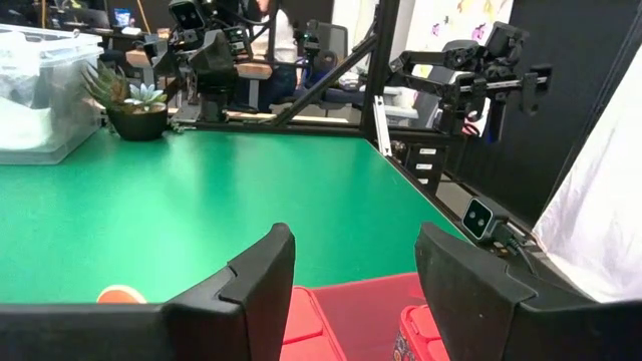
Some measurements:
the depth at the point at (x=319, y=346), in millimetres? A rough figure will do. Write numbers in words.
two hundred eight millimetres
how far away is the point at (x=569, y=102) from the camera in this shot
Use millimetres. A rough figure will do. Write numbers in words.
one thousand seven hundred seventy-nine millimetres
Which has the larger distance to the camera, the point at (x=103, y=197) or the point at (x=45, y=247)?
the point at (x=103, y=197)
